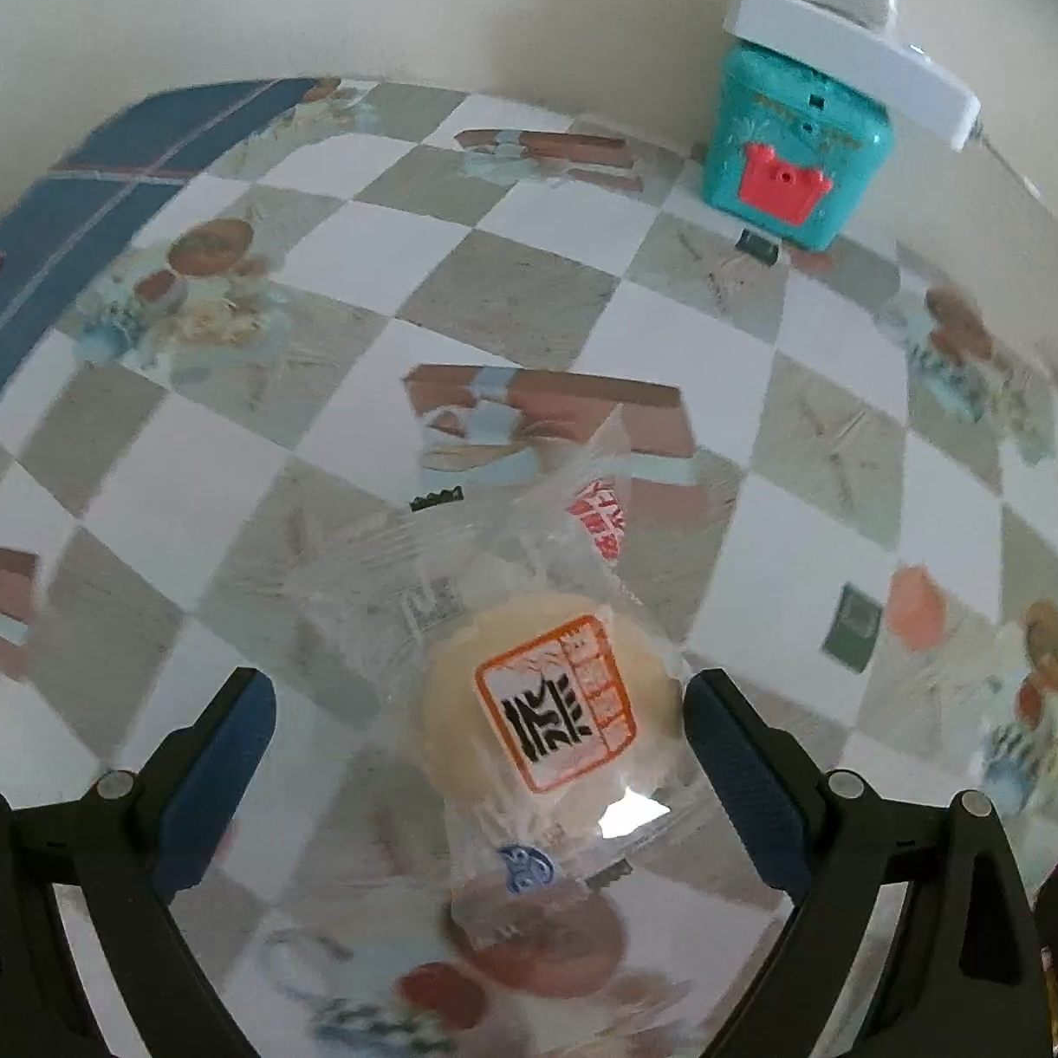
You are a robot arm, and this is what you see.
If the teal toy box at 798,148 stays put, which way does the orange label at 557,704 go to reach it, right or left? Right.
To put the teal toy box at 798,148 at the orange label, which way in the frame must it move? Answer with up or down. Down.
Quick one: the orange label narrower than 0.6 inches? (yes/no) No.
With respect to the camera, is the orange label moved farther or closer when it's brought to the teal toy box at 798,148? Farther.
